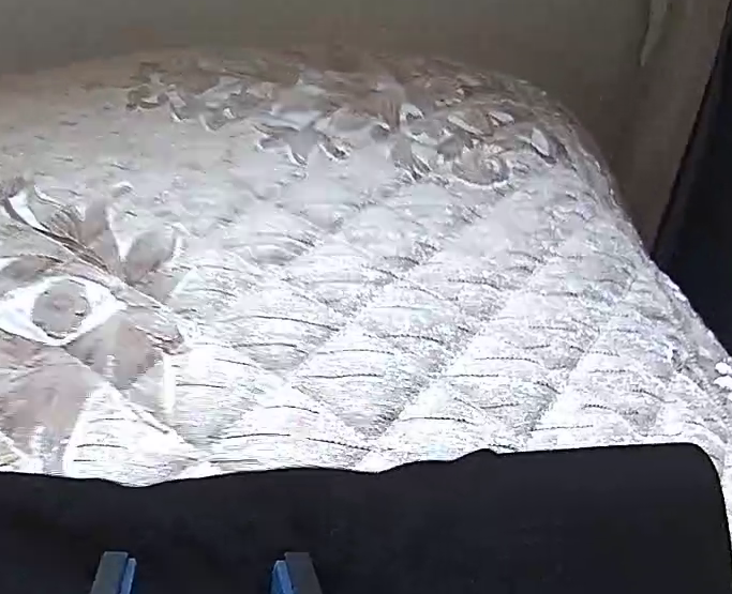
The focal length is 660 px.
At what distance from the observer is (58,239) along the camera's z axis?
21.3 cm

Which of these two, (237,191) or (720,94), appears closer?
(237,191)

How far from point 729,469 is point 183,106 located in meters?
0.26

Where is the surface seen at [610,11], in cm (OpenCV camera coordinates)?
(19.7, -22.1, 45.3)

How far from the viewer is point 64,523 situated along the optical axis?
13.5 cm

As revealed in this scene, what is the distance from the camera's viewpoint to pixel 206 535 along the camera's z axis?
13.9cm

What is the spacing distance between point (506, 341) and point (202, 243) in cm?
10.2

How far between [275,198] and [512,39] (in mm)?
312

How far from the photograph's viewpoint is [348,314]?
19.7 cm

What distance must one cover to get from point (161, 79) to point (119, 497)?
243 millimetres

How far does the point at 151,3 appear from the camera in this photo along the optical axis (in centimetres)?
40.5

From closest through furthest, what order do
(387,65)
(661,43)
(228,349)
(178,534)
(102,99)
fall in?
(178,534), (228,349), (102,99), (387,65), (661,43)

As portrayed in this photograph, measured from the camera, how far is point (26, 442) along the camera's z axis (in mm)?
151

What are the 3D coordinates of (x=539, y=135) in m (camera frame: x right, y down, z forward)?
(0.087, -0.080, 0.311)

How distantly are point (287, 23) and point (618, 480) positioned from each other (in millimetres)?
375

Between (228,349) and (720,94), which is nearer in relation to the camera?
(228,349)

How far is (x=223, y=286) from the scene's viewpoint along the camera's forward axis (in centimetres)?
19.9

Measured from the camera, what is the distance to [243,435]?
162mm

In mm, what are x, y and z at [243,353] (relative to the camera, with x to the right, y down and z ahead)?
(-34, 16, 181)

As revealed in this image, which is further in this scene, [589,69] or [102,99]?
[589,69]

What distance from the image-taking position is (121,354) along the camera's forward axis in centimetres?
17.5

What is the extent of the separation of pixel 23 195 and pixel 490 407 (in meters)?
0.19

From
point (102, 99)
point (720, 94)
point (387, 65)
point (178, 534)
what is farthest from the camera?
point (720, 94)
